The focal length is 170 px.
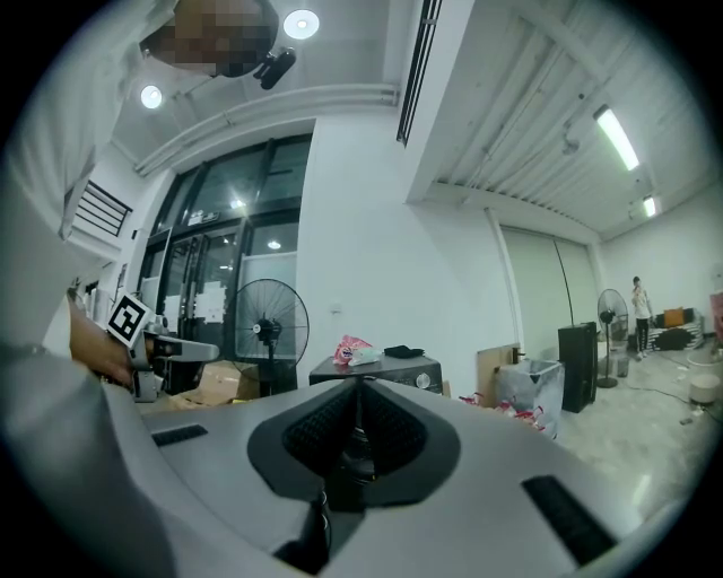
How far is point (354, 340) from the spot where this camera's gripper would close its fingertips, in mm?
931

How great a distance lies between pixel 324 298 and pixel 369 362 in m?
0.843

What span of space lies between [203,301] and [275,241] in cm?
128.0

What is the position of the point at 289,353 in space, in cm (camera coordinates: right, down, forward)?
(-72.6, 64.0, 158.3)

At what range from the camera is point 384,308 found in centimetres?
155.8

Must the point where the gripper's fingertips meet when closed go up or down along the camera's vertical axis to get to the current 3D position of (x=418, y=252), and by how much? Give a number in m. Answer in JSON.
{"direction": "up", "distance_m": 0.447}

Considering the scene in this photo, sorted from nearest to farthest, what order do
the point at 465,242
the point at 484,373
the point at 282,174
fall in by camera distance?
the point at 484,373 < the point at 465,242 < the point at 282,174

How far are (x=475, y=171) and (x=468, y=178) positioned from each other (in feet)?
0.471

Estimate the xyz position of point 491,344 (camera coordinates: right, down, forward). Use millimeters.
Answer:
(1392, 585, 1524)

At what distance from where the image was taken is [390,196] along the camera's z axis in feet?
5.995

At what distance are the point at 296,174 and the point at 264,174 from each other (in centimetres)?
60.9

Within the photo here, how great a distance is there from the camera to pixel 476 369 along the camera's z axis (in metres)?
1.462

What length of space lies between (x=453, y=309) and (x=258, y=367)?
2.053m

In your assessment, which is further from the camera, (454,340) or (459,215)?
(459,215)

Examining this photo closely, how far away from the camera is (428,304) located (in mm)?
1586

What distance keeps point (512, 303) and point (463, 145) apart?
5.974 feet

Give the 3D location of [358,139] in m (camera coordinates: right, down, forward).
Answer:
(-0.050, -2.265, 2.060)

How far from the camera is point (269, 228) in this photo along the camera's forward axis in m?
2.146

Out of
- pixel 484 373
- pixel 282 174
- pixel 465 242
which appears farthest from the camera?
pixel 282 174

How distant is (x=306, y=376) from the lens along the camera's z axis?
1.393 metres

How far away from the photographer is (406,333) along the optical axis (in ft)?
4.984

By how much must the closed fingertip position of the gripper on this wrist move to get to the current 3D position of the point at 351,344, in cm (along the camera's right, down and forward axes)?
(-5.3, 26.9, 87.0)

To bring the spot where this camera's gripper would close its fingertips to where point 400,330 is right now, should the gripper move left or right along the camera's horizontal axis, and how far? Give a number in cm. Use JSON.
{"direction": "right", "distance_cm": 36.0}

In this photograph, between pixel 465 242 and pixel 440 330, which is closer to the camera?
pixel 440 330

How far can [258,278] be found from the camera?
191.8 centimetres

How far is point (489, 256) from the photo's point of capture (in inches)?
68.67

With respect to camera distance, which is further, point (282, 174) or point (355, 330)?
point (282, 174)
